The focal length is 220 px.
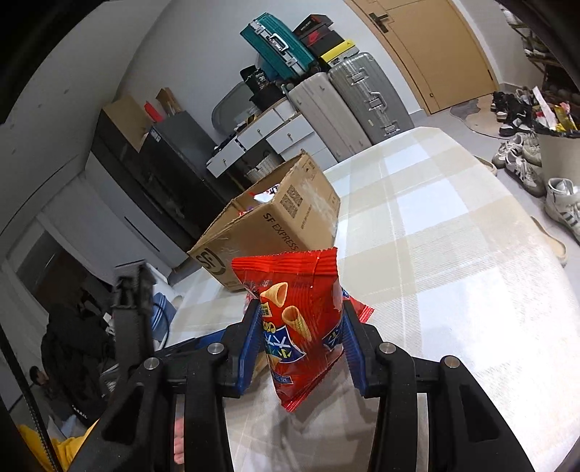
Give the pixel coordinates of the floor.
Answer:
[500,185]

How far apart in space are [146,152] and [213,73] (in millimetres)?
1130

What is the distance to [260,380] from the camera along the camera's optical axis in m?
0.223

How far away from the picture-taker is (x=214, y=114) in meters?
1.943

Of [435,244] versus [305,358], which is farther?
[435,244]

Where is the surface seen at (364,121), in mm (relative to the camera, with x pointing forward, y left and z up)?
(1411, -483, 964)

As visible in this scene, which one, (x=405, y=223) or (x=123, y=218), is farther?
(x=123, y=218)

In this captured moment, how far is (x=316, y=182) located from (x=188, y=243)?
10.241ft

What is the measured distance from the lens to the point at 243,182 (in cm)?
216.1

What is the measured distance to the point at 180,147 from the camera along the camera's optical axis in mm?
1864

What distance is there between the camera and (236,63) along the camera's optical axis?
1.564 m

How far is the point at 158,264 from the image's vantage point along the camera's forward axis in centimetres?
330.9

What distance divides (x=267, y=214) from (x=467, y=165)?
29.7 centimetres

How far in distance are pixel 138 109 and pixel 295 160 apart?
10.215 ft

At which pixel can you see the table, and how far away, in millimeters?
(453, 272), 174 millimeters

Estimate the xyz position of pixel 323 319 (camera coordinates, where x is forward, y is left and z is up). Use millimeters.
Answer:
(104, -12, -33)

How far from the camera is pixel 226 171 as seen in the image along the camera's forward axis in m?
2.064

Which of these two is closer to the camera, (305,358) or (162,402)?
(162,402)

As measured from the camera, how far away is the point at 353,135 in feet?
4.982

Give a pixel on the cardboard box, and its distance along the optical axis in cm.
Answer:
(276, 225), 24.5 cm
